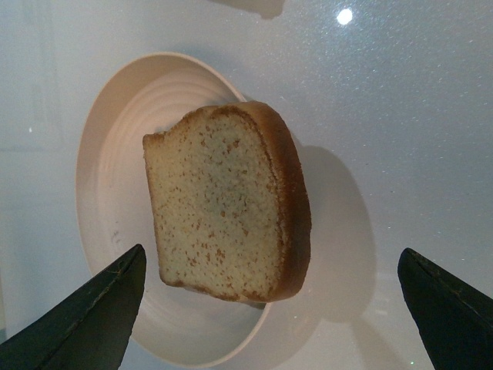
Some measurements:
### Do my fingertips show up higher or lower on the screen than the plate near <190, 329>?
higher

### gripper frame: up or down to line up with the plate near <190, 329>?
down

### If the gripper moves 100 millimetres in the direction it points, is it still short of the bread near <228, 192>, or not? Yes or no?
no

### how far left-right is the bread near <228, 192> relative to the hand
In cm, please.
1.7 centimetres to the left

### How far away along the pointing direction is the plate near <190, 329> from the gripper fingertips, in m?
0.071 metres

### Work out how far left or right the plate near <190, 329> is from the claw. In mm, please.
50 millimetres to the left

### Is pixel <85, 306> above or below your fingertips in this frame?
below

